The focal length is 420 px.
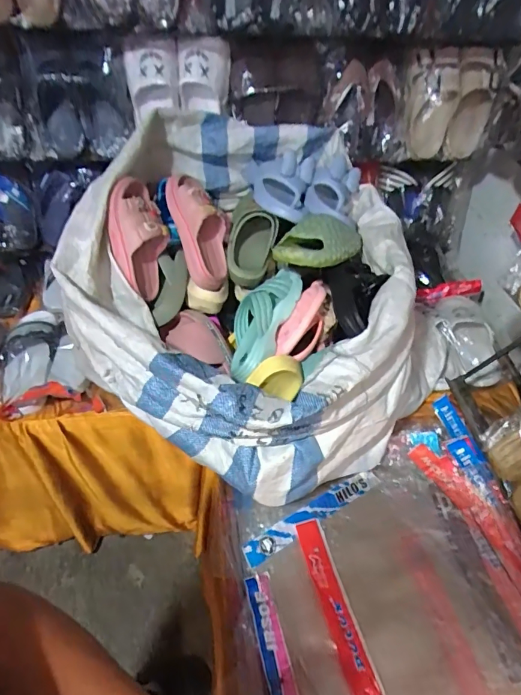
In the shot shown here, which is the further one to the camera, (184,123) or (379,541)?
(184,123)

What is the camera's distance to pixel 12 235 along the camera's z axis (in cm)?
109.9

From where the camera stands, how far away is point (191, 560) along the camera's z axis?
52.08 inches

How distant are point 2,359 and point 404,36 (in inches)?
42.25

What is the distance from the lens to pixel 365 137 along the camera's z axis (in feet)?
3.253

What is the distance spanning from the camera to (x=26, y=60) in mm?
846

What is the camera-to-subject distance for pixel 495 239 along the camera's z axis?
127.4 centimetres

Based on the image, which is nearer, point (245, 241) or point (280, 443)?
point (280, 443)

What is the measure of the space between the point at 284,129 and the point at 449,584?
35.72 inches

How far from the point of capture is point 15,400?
2.827ft

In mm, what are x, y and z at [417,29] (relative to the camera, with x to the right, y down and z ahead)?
(311, -629, 837)

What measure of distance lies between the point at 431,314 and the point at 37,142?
3.378ft

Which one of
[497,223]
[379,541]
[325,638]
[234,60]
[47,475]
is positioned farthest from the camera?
[497,223]

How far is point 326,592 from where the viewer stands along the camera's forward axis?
2.146 feet

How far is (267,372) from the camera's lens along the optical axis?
688 millimetres

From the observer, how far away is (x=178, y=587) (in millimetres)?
1281

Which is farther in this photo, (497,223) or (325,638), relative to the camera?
(497,223)

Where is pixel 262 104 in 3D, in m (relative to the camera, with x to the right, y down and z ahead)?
(0.005, -0.524, 0.909)

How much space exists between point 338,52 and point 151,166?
469 mm

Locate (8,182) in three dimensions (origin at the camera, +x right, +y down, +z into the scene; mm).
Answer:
(-601, -395, 1008)

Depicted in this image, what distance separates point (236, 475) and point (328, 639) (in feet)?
0.881

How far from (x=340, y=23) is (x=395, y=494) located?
2.923 feet

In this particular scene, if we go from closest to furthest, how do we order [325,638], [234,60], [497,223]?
[325,638] < [234,60] < [497,223]
